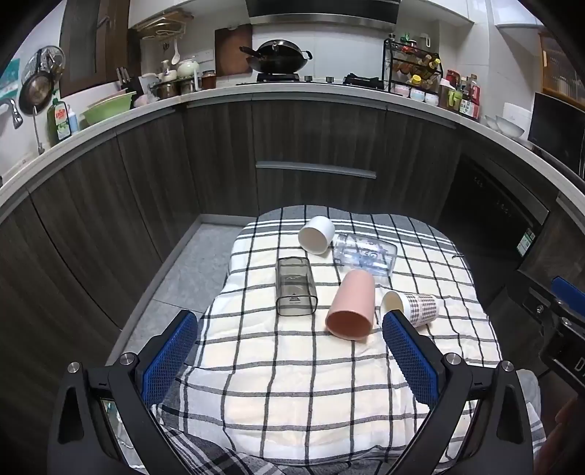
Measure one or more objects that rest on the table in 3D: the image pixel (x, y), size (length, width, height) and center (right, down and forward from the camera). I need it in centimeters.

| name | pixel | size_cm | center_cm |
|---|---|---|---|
| pink cup | [350, 316] | [10.0, 7.0, 6.9] | [10.4, 10.5, 34.1] |
| gray transparent cup | [296, 295] | [8.4, 7.0, 4.1] | [0.8, 8.5, 38.7] |

